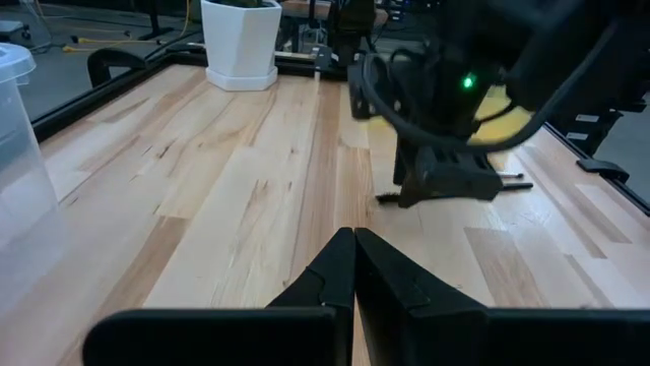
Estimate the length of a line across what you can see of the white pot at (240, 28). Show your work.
Physical size ~ 11.9 cm
Edges: (205, 45), (274, 45)
Size in pixels = 274 - 205 = 69 px
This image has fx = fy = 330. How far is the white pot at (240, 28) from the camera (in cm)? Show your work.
Depth = focal length * physical size / size in pixels = 330 * 11.9 / 69 = 56.9 cm
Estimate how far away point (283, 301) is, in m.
0.060
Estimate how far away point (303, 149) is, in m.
0.436
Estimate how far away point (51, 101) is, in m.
2.466
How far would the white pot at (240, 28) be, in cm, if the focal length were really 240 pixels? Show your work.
Depth = focal length * physical size / size in pixels = 240 * 11.9 / 69 = 41.4 cm
